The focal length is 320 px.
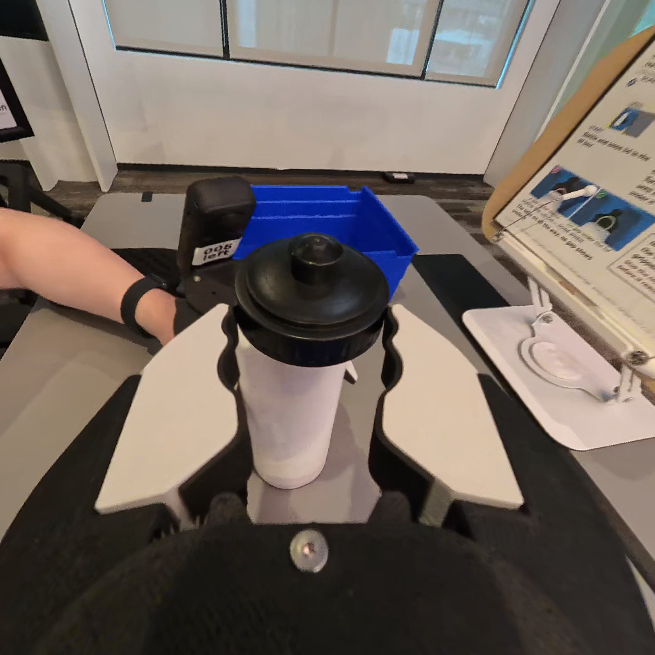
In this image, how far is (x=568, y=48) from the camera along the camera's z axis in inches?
97.45

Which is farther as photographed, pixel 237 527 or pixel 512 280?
pixel 512 280

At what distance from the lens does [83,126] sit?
76.96 inches

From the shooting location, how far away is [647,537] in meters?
0.31

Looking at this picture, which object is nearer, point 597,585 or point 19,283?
point 597,585

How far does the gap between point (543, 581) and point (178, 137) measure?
3.08 meters

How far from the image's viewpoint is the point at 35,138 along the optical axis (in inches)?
80.56

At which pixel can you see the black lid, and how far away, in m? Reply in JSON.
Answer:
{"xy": [311, 301], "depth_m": 0.119}

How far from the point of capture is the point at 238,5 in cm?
210.0

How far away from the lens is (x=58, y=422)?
313mm

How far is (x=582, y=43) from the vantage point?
7.832 ft

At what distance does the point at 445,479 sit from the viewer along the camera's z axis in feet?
0.22

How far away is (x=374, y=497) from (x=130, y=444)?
0.923ft

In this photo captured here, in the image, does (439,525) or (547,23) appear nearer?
(439,525)

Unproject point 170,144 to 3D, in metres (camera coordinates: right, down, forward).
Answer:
(-1.232, -1.433, 2.474)

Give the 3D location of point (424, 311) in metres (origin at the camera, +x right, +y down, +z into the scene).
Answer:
(0.148, -0.024, 0.507)

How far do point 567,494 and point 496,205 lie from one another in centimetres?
44.9

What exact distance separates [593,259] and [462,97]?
10.644 feet
